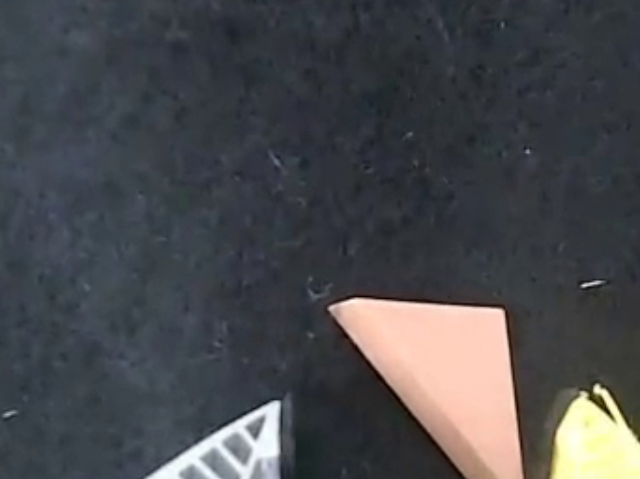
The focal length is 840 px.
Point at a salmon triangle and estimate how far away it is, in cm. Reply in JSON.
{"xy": [440, 377], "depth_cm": 16.3}
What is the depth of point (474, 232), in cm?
16.5
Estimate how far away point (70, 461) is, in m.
0.164
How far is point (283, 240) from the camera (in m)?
0.165
